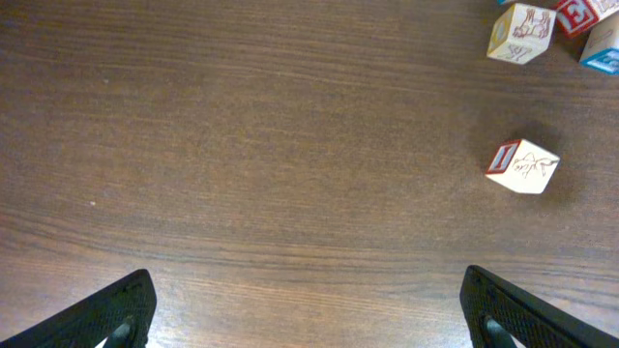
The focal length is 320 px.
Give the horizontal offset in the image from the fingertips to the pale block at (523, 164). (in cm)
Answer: 15.6 cm to the right, roughly.
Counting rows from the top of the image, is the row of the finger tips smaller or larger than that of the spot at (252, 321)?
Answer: The row number is smaller for the finger tips.
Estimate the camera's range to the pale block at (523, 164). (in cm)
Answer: 22.7 cm or so.
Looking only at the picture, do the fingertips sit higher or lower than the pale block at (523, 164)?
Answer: In the picture, the fingertips appear lower than the pale block at (523, 164).
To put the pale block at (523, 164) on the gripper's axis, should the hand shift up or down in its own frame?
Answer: The gripper should go down.
